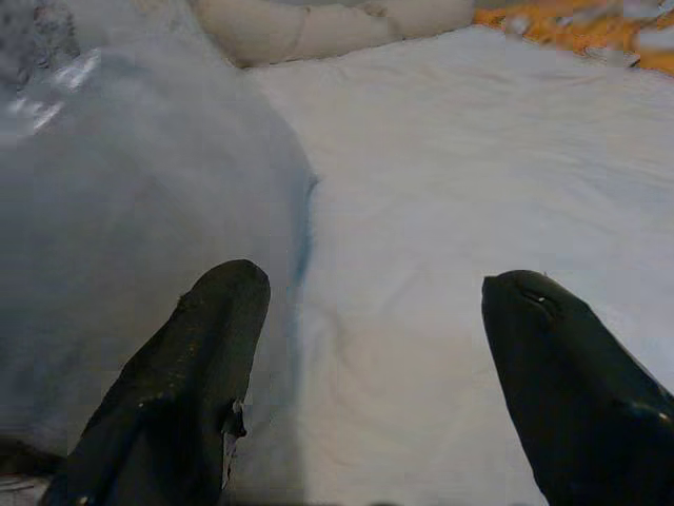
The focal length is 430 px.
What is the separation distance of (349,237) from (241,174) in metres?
0.180

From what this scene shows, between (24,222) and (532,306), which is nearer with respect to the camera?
(532,306)

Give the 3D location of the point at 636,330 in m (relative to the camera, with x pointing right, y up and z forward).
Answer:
(0.223, -0.058, 0.321)

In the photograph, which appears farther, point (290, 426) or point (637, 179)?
point (637, 179)

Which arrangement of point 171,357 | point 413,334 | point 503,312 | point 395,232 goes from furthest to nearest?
point 395,232 > point 413,334 > point 503,312 > point 171,357

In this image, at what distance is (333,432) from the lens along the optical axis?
28.3 cm

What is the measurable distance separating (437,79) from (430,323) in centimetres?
66.8

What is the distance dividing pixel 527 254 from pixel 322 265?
0.193 meters

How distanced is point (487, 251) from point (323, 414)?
0.223m

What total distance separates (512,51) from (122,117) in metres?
0.953

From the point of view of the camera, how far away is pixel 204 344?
0.222 feet

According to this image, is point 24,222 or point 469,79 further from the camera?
point 469,79

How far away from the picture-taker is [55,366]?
0.171 meters

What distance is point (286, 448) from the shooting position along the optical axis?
27.5 centimetres

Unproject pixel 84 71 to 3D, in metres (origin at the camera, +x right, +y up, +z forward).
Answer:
(-0.142, 0.101, 0.237)

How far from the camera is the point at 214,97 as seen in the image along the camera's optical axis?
315 millimetres

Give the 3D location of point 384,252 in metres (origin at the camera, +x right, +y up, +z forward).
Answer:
(0.043, 0.001, 0.424)

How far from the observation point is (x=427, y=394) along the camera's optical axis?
0.972 feet

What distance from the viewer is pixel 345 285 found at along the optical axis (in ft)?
1.282

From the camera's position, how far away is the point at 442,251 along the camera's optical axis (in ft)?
1.370

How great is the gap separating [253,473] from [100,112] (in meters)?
0.216

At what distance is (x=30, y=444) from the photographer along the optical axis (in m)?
0.172

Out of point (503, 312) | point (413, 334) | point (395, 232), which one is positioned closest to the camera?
point (503, 312)
